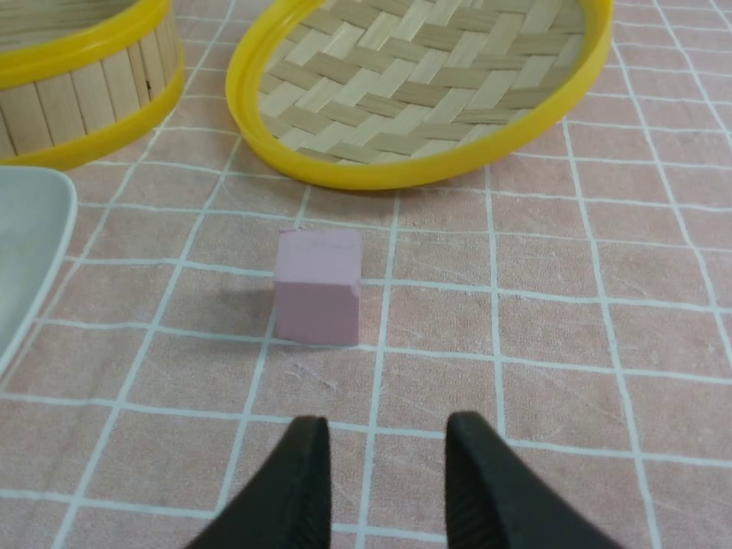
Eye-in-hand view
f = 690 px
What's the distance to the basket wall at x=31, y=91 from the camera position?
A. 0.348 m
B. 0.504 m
A
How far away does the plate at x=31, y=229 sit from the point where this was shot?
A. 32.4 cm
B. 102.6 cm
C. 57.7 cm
A
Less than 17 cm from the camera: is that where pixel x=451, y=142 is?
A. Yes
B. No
B
